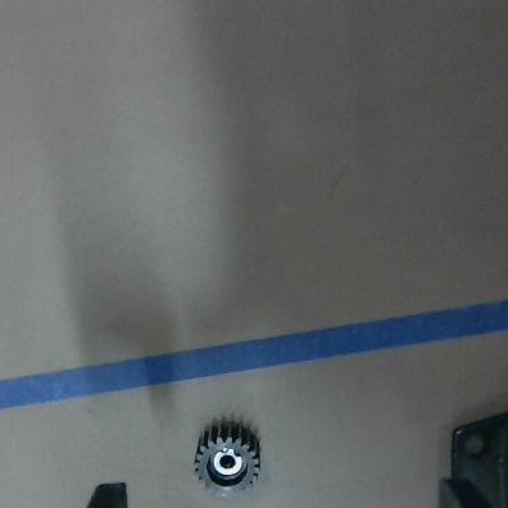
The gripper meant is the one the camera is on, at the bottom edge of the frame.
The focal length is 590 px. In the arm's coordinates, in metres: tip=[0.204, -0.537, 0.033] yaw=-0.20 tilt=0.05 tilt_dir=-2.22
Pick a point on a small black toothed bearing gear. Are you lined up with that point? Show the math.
Small black toothed bearing gear: at (226, 459)
Going straight down, the gripper lands at: (274, 440)
Gap right in the image ≈ -0.015 m
Gap up in the image ≈ -0.004 m
Image right, in the arm's axes = (cos(yaw), sin(yaw)) = (cos(-0.20), sin(-0.20)) = (0.980, -0.199)
Image up, in the arm's axes = (-sin(yaw), cos(yaw)) = (0.199, 0.980)
Move = gap right × image right + gap up × image up = -0.015 × (0.980, -0.199) + (-0.004) × (0.199, 0.980) = (-0.015, -0.001) m
New position = tip + move = (0.204, -0.537) + (-0.015, -0.001) = (0.189, -0.538) m
Distance to move = √((-0.015)² + (-0.001)²) = 0.015 m
Lined up (within 0.02 m)? 0.015 < 0.02, so yes
